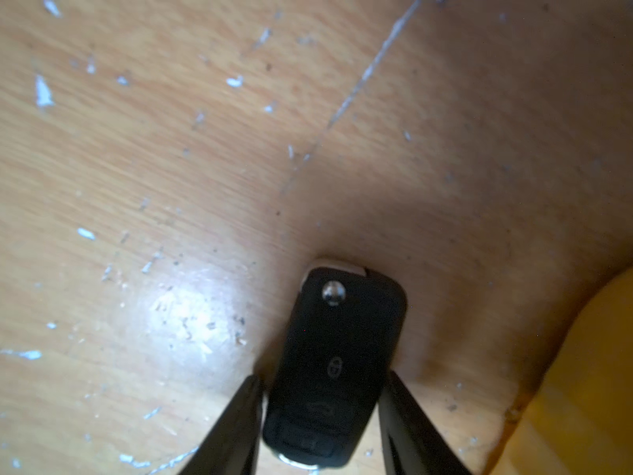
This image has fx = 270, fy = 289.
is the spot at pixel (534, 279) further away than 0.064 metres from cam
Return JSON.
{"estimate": true}
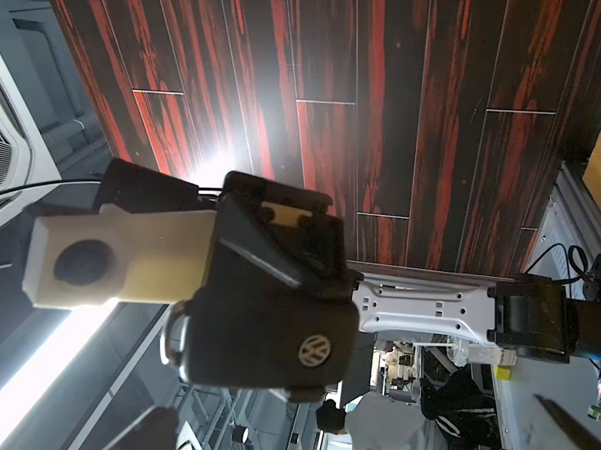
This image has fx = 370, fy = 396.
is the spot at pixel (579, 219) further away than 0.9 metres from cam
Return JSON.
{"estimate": false}
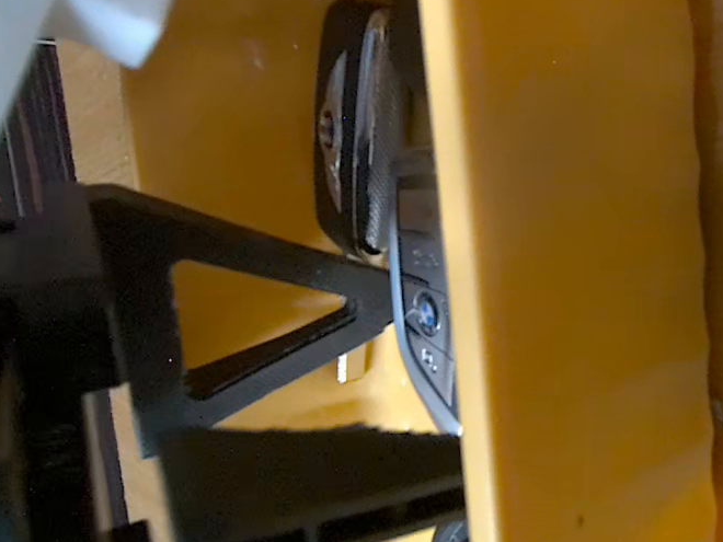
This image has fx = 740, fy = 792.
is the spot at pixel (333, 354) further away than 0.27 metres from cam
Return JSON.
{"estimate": false}
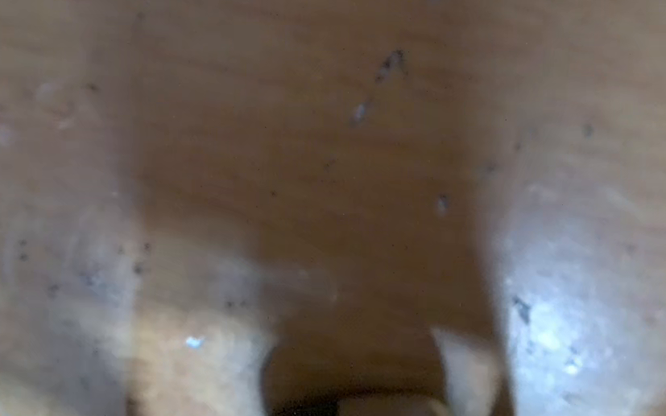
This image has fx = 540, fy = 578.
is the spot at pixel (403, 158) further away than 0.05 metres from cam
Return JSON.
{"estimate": true}
